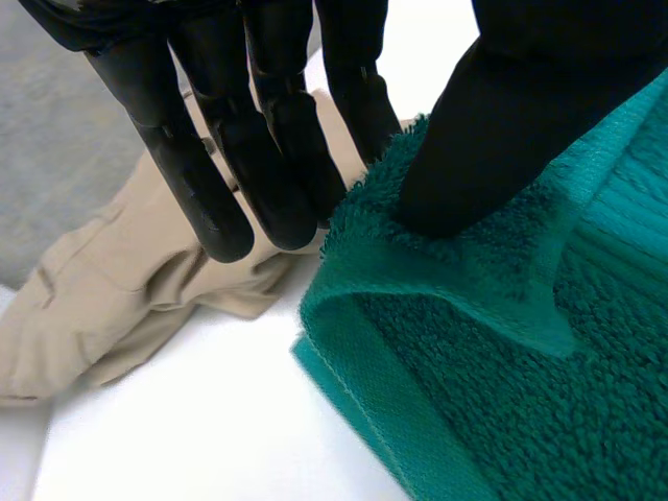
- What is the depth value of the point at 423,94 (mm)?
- approximately 300 mm
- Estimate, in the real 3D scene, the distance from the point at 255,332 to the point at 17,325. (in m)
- approximately 0.203 m
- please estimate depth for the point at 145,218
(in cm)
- approximately 28.9 cm
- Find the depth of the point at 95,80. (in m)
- approximately 0.504 m
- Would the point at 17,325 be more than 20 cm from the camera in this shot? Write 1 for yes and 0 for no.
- 1
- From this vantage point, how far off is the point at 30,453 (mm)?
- approximately 354 mm
